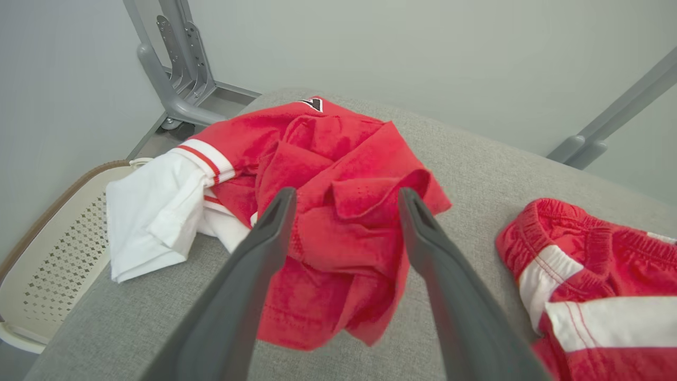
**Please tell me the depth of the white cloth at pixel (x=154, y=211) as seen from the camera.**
6.3 inches

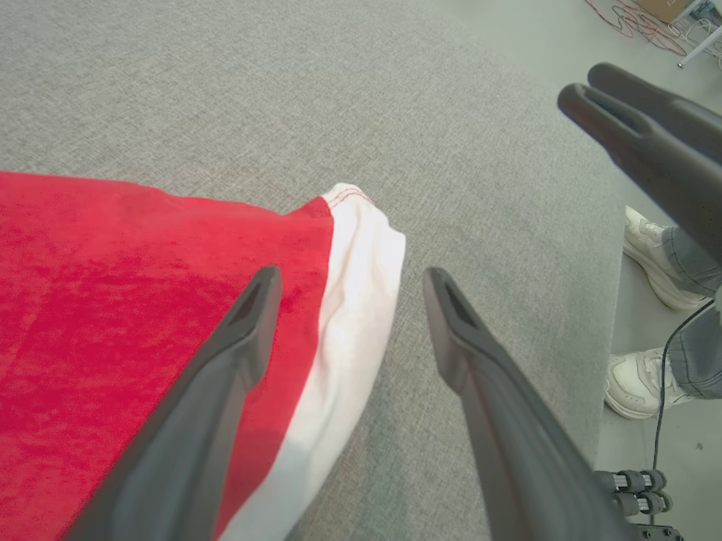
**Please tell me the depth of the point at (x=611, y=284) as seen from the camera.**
8.7 inches

